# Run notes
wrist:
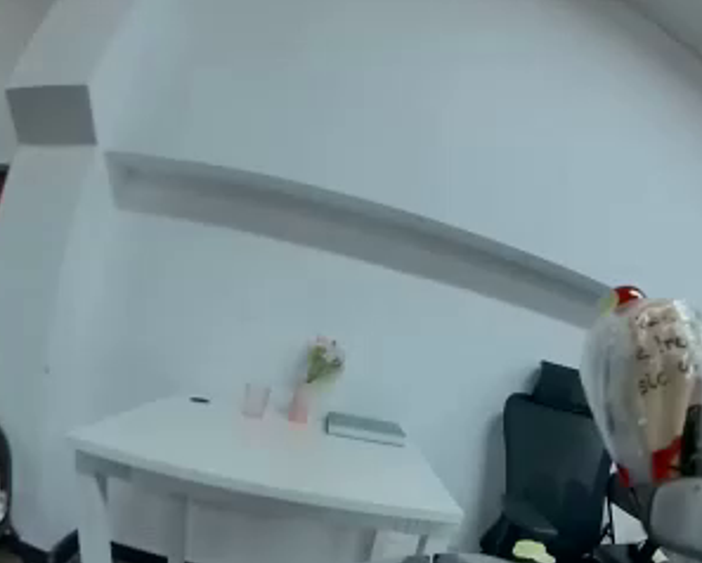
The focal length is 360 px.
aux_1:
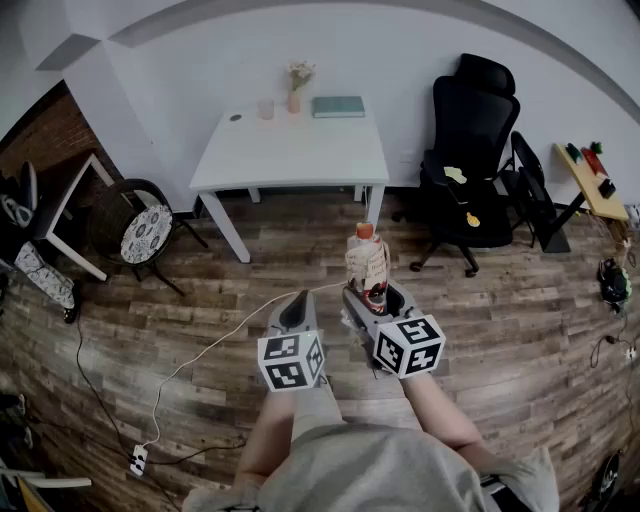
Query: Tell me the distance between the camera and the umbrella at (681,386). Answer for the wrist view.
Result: 0.3 ft
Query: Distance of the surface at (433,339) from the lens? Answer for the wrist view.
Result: 4.0 ft
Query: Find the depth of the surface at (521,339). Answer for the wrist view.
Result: 4.0 ft
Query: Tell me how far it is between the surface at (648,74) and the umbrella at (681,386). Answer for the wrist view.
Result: 6.6 ft
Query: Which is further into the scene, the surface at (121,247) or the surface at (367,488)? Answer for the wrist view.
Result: the surface at (121,247)
